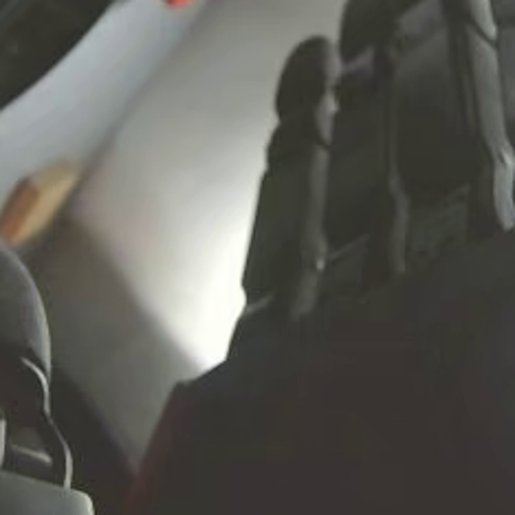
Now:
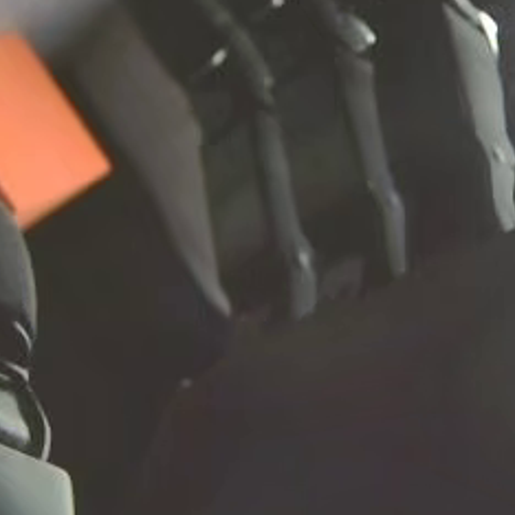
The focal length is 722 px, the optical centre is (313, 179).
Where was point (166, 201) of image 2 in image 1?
[106, 417]
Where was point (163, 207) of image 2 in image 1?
[105, 423]
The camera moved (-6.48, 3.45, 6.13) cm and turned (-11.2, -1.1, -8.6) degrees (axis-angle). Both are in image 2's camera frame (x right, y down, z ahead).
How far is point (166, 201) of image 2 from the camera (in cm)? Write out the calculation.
Match in image 1: (106, 417)
Lens distortion: small
Without the rotation = (106, 417) rotated by (11.2, 1.1, 8.6) degrees = (107, 237)
Shift in x = 107 − 166 = -59 px
Pixels from centre = 107 − 313 = -206 px
Depth = (focal length × move right − pixels from centre × move ahead) ÷ shift = (722 × (-6.48) − (-206) × 6.13) ÷ (-59) = (-4678.56 − (-1262.78)) ÷ (-59) = -3415.78 ÷ (-59) = 57.9 cm
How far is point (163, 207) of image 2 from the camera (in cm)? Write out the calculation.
Match in image 1: (105, 423)
Lens distortion: small
Without the rotation = (105, 423) rotated by (11.2, 1.1, 8.6) degrees = (106, 243)
Shift in x = 106 − 163 = -57 px
Pixels from centre = 106 − 313 = -207 px
Depth = (focal length × move right − pixels from centre × move ahead) ÷ shift = (722 × (-6.48) − (-207) × 6.13) ÷ (-57) = (-4678.56 − (-1268.91)) ÷ (-57) = -3409.65 ÷ (-57) = 59.8 cm
